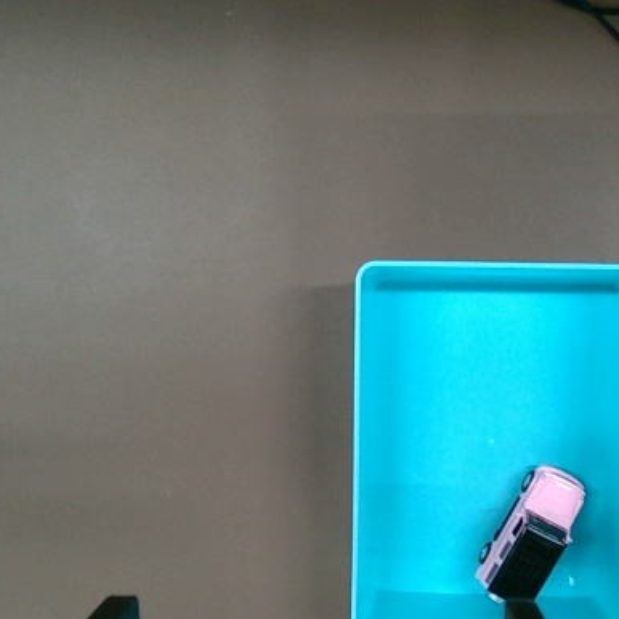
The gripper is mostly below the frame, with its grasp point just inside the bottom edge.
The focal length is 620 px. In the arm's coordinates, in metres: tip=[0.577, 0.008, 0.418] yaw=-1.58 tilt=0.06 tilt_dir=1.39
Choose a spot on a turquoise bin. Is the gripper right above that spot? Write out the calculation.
Turquoise bin: at (499, 369)
Going straight down, the gripper lands at: (381, 404)
Gap right in the image ≈ 0.109 m
Gap up in the image ≈ 0.032 m
Image right, in the arm's axes = (cos(yaw), sin(yaw)) = (cos(-1.58), sin(-1.58)) = (-0.009, -1.000)
Image up, in the arm's axes = (-sin(yaw), cos(yaw)) = (1.000, -0.009)
Move = gap right · image right + gap up · image up = 0.109 · (-0.009, -1.000) + 0.032 · (1.000, -0.009) = (0.031, -0.109) m
Target = tip + move = (0.577, 0.008) + (0.031, -0.109) = (0.608, -0.101) m
Distance to move = √(0.031² + (-0.109)²) = 0.113 m
Lined up (within 0.02 m)? 0.113 ≥ 0.02, so no
